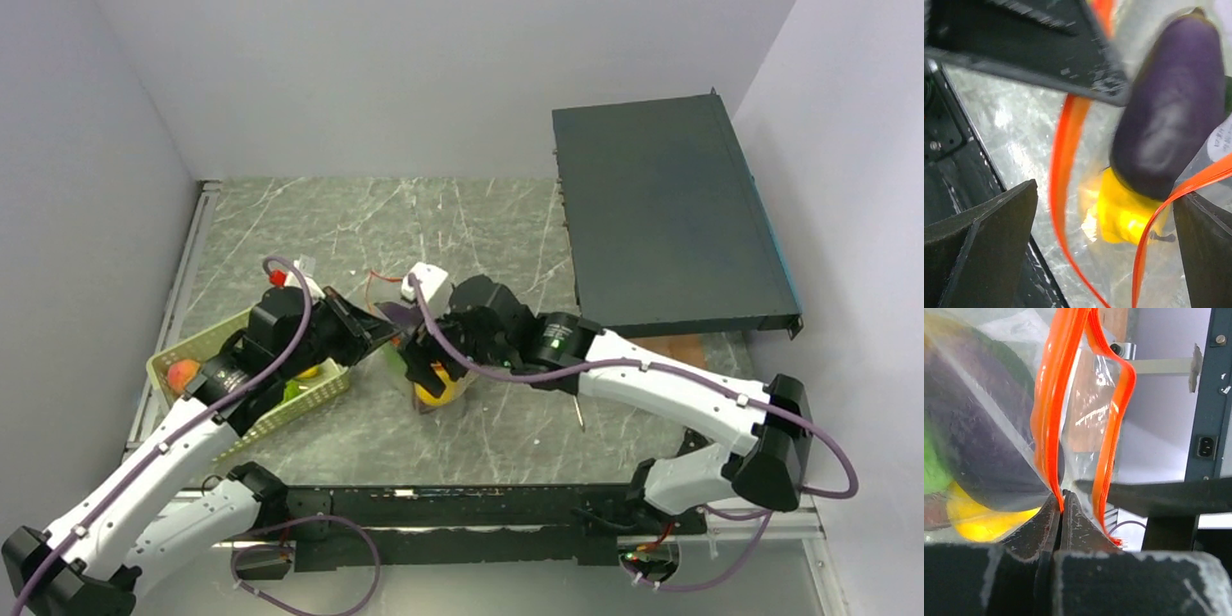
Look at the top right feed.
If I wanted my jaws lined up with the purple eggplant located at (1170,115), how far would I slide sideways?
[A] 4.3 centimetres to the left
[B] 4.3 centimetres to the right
[B]

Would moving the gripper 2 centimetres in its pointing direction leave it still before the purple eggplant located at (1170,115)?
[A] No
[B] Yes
[B]

